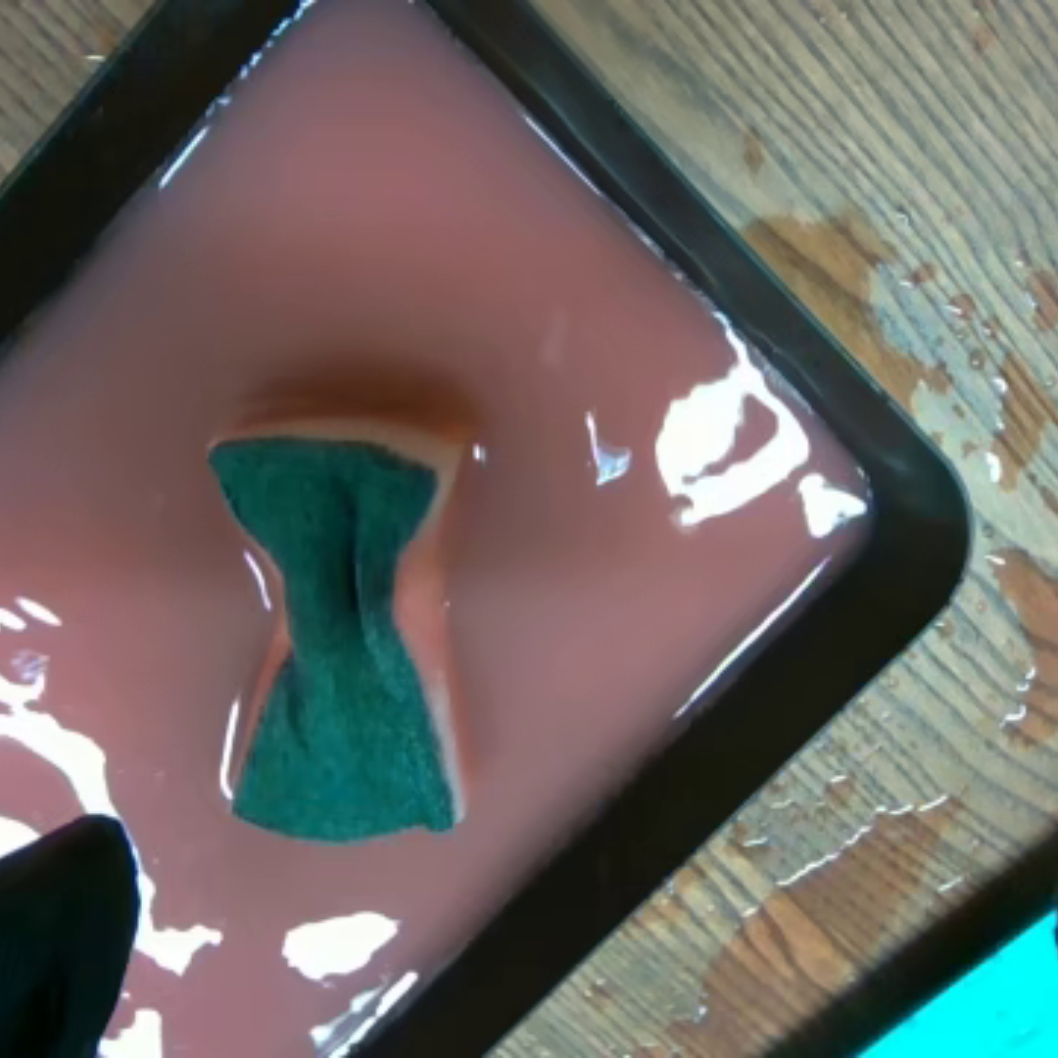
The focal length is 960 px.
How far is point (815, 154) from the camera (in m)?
0.218
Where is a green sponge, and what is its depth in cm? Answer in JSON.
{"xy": [333, 501], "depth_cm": 19.2}
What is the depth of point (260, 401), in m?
0.210
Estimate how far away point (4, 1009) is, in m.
0.078
